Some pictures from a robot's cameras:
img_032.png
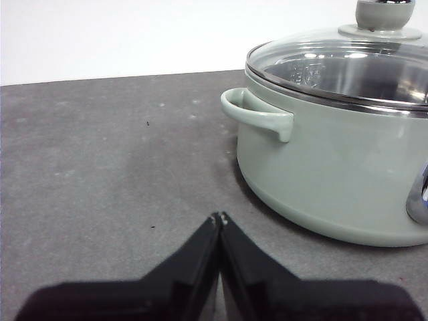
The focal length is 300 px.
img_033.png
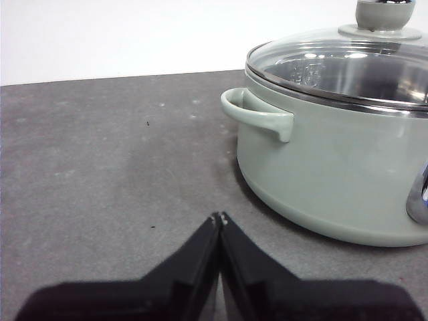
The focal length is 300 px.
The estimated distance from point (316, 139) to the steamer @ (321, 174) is 2.9cm.
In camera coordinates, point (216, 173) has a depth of 37.8cm.
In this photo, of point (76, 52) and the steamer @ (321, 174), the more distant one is point (76, 52).
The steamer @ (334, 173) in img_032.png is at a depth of 22.9cm.
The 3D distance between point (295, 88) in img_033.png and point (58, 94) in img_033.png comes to 57.3cm.
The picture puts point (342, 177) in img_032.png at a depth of 22.8cm.
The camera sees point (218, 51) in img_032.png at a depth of 77.3cm.
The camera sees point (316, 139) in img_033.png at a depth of 22.6cm.
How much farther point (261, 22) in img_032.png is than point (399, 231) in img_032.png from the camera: 51.4cm.
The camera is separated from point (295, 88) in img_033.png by 22.7cm.
